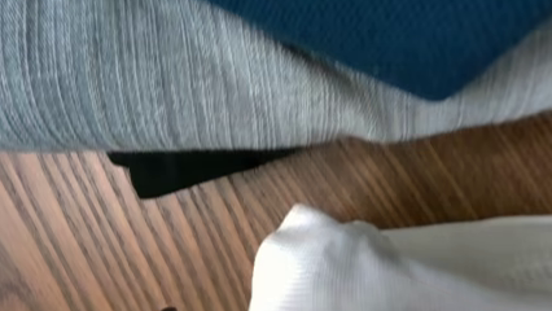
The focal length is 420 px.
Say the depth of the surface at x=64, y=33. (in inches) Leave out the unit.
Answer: 3.0
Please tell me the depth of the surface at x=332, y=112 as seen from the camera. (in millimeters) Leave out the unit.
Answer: 82
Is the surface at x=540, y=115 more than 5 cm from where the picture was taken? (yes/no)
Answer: yes
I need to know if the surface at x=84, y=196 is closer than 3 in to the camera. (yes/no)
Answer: no
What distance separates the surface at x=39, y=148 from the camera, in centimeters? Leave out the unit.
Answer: 8.5
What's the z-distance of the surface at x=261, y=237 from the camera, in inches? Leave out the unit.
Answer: 5.3
